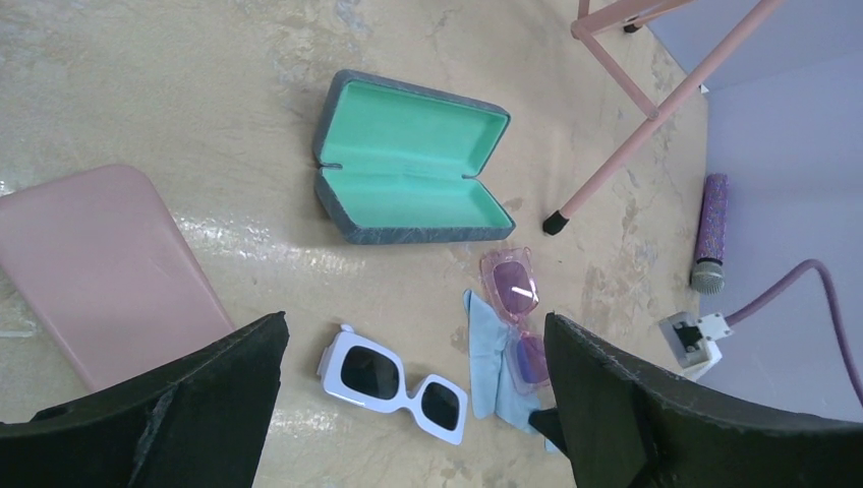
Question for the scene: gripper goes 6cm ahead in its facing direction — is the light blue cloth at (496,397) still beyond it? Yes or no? Yes
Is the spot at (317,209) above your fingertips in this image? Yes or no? Yes
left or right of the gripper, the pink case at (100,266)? Left
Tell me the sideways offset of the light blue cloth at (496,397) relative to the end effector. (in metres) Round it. Right: 0.07m
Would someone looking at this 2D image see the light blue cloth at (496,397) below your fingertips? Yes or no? Yes
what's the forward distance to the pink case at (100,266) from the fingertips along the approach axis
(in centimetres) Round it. 5cm
